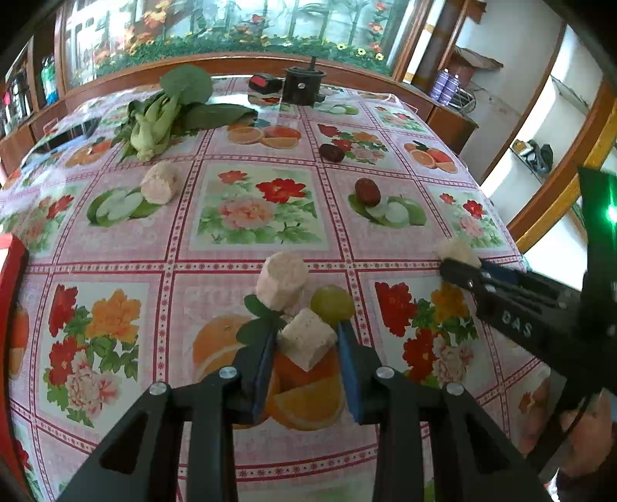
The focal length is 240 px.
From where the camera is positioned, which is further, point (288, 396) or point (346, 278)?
point (346, 278)

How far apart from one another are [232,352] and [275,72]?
3.843 ft

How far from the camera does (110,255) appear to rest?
129 mm

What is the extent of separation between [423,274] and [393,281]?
0.033 metres

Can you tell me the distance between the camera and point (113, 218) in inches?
5.69

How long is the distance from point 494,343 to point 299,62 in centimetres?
119.9

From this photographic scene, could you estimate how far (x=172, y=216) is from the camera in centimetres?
15.7

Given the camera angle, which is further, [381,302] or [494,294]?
[381,302]

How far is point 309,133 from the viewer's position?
0.873ft

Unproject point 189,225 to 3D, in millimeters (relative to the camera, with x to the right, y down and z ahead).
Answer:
(-84, -29, 156)

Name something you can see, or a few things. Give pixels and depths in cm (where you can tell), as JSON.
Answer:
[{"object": "black gadget", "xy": [303, 87], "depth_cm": 29.6}, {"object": "pale chunk", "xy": [459, 247], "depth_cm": 16.5}, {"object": "red box", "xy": [10, 309]}]

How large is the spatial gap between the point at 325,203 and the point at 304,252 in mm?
57

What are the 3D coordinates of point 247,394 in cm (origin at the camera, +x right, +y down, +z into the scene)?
(-1.9, 4.2, 6.7)

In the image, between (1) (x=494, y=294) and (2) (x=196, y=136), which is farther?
(2) (x=196, y=136)

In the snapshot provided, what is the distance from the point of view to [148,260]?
0.442 feet

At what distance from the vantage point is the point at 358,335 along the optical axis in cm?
14.0

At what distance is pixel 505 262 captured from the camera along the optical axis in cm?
20.6

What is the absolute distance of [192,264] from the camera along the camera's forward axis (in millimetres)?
141
